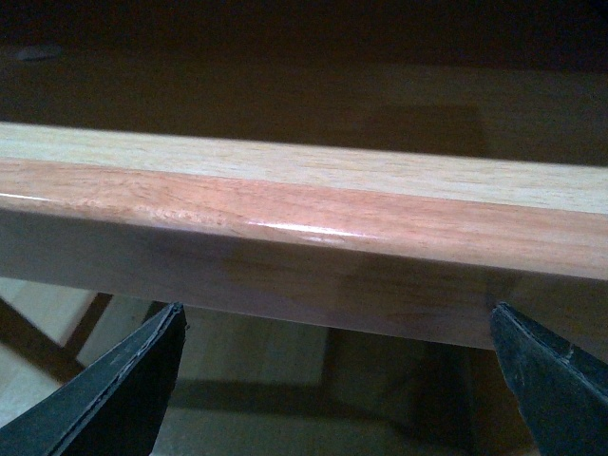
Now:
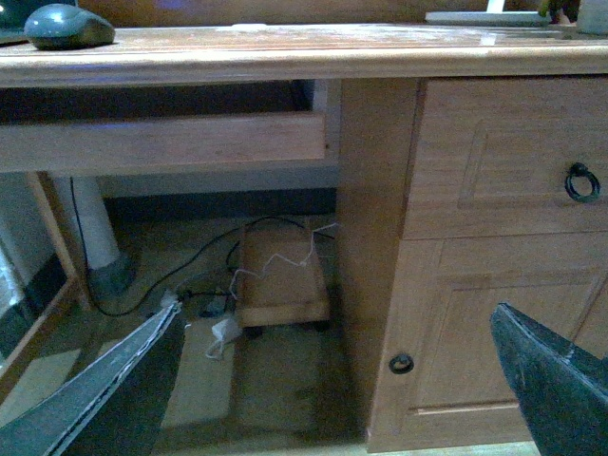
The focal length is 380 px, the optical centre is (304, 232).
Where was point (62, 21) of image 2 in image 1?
out of view
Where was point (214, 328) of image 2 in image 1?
hidden
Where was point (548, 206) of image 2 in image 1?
out of view
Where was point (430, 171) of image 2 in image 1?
out of view
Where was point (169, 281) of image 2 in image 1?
hidden
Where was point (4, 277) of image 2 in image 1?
hidden
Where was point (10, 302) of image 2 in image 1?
hidden
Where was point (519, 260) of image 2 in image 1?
out of view
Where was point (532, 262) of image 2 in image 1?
out of view
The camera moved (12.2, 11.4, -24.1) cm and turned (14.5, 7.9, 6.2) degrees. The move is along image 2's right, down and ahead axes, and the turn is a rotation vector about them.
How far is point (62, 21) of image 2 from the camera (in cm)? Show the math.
Match in image 1: out of view, so can't triangulate
Depth by eye: about 36.1 cm
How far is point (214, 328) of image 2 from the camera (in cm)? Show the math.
Match in image 1: hidden, so can't triangulate
Depth by eye: about 94.8 cm
